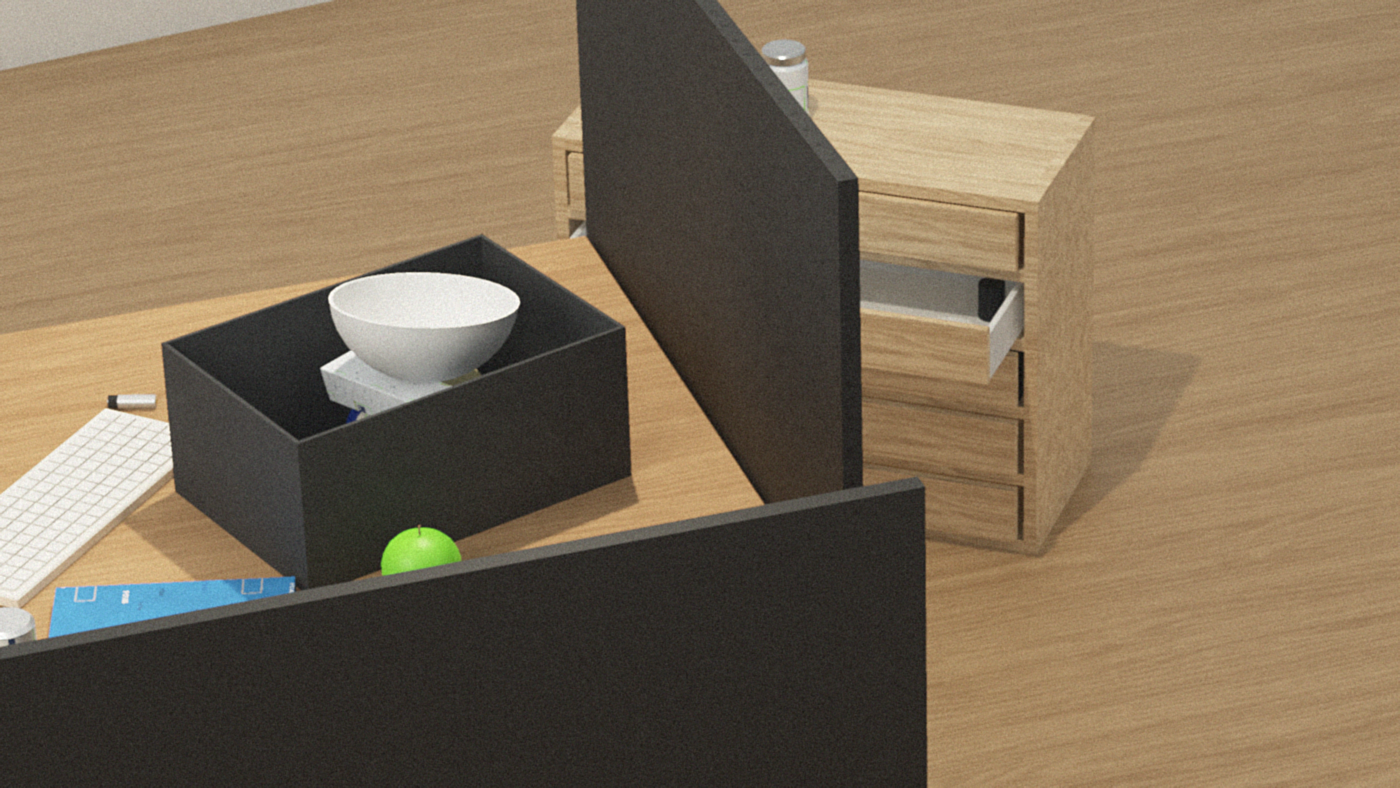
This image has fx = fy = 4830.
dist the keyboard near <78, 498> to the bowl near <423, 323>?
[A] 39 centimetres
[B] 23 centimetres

[A]

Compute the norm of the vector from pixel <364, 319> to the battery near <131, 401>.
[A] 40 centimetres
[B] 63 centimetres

[A]

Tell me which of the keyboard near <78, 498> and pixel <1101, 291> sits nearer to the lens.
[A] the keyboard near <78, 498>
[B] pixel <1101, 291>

[A]

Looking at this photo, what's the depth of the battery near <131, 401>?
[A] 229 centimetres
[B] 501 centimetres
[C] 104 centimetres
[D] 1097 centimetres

[B]

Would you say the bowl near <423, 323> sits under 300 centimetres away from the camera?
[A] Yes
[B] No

[B]

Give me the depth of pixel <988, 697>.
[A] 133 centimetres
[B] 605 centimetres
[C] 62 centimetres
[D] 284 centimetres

[B]

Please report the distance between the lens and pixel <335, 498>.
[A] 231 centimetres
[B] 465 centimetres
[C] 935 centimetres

[B]

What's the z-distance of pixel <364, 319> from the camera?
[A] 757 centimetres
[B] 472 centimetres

[B]

